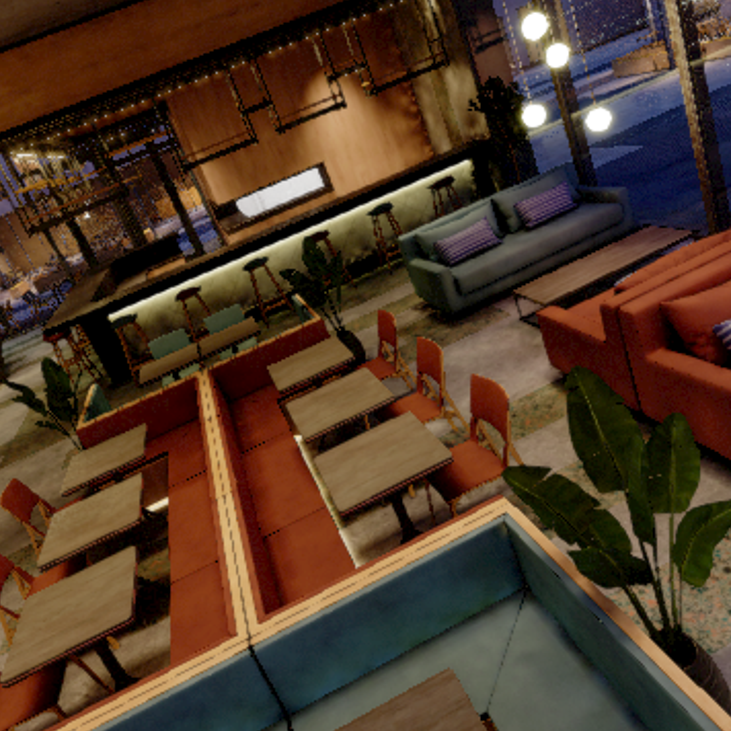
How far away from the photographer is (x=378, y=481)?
3.40 meters

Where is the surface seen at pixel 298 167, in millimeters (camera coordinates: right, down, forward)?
(-1187, -3515, 11369)

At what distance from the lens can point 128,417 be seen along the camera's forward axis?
5.83 metres

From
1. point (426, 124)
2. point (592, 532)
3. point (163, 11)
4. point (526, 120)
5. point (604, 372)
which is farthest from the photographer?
point (426, 124)

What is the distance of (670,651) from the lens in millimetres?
2506

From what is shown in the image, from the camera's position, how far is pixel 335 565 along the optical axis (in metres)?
3.46

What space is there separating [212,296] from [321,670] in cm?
767

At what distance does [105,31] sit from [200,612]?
7.73 metres

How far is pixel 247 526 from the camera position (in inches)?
136

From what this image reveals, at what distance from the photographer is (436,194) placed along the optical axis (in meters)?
10.2

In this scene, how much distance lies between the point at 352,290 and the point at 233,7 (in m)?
4.16

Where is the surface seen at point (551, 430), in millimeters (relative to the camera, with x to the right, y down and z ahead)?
(1289, 437, 4656)

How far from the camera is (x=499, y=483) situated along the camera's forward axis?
4.33m

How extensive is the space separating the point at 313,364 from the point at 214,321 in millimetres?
2778

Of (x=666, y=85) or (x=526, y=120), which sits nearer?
(x=526, y=120)

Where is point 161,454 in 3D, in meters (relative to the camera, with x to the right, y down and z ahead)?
(-1.75, 0.75, 5.59)

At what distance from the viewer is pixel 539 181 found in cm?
763

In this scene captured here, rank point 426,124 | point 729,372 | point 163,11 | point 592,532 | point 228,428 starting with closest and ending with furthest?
1. point 592,532
2. point 729,372
3. point 228,428
4. point 163,11
5. point 426,124

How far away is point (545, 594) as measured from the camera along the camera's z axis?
265cm

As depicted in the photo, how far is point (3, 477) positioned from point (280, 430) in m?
4.58

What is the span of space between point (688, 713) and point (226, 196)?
418 inches

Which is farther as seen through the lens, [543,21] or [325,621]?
[543,21]

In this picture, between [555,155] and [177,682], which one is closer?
[177,682]
